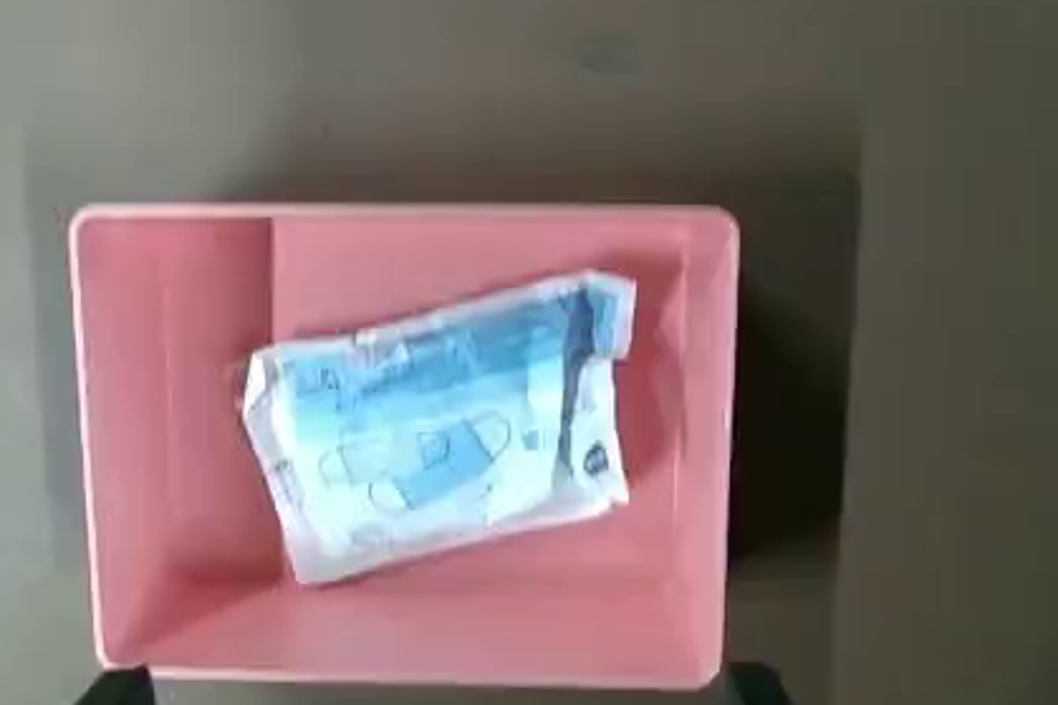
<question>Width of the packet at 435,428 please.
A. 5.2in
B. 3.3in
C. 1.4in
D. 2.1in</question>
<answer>A</answer>
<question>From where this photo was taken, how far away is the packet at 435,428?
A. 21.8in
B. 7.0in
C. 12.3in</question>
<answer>A</answer>
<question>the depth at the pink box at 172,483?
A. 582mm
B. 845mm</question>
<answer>A</answer>
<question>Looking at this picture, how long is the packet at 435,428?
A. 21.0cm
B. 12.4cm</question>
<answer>A</answer>
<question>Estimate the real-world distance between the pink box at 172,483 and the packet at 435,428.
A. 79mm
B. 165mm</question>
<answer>B</answer>
